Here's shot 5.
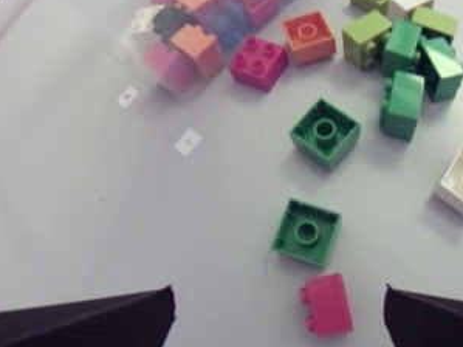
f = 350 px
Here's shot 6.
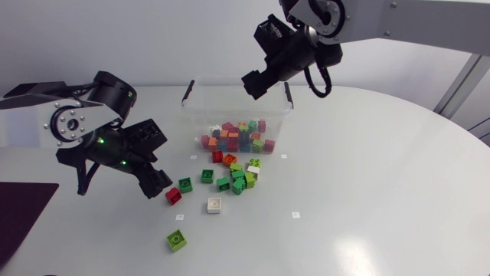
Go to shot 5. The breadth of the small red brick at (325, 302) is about two centimetres.
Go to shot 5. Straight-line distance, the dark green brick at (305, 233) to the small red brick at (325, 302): five centimetres.
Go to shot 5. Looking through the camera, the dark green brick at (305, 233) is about twenty-one centimetres away.
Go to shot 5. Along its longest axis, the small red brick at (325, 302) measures three centimetres.
